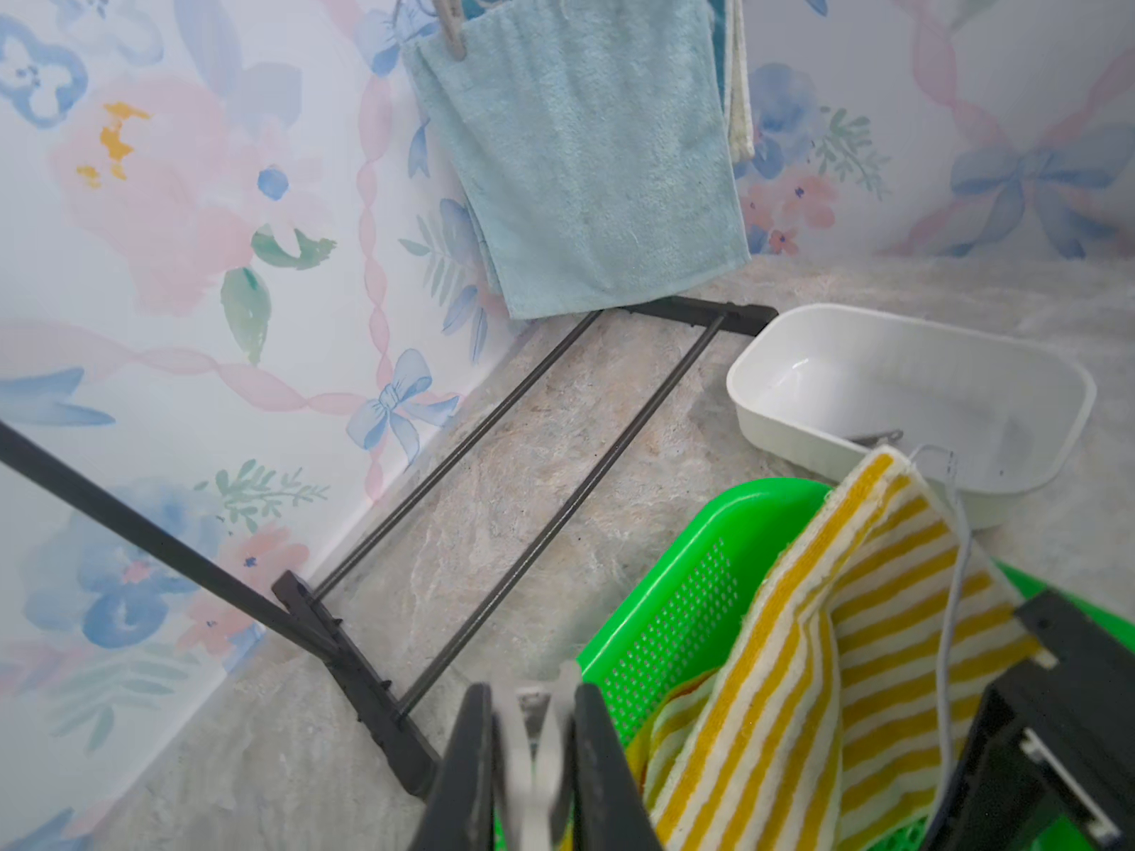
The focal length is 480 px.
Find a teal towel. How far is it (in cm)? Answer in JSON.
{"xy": [575, 113], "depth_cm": 45.0}
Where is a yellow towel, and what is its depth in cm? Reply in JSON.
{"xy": [788, 752], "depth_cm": 26.1}
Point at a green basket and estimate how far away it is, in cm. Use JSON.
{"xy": [670, 633], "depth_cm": 33.3}
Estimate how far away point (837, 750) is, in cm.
27.3
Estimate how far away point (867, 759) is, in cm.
27.7
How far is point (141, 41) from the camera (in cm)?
39.1
